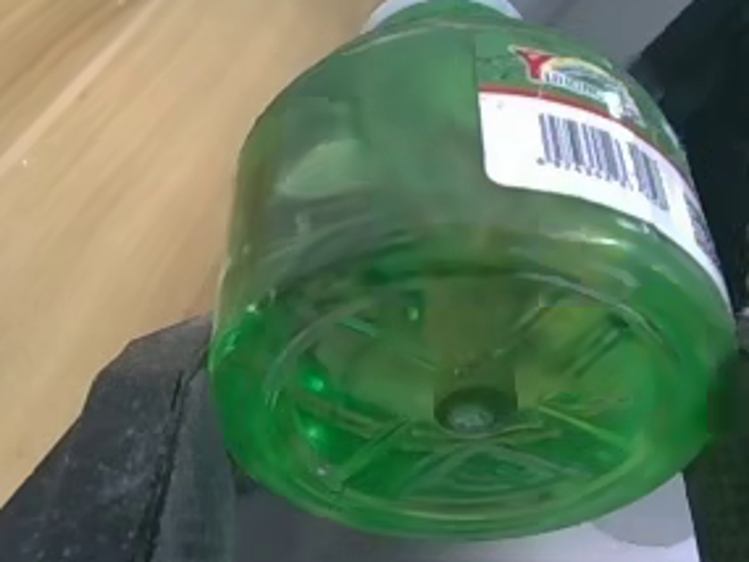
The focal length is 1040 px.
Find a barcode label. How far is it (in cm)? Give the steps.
Location: (542, 145)
Opposite edges: (481, 115), (703, 224)
Size in pixels = √((703 - 481)² + (224 - 115)²) = 247 px
True size ≈ 2.0 cm
Distance from the camera = focal length · true size / size in pixels = 1040 · 2.0 / 247 = 8.4 cm
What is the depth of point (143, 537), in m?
0.06
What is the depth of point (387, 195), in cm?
7.8
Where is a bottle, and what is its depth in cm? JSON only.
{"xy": [471, 324], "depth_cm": 8.0}
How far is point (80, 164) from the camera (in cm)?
32.0
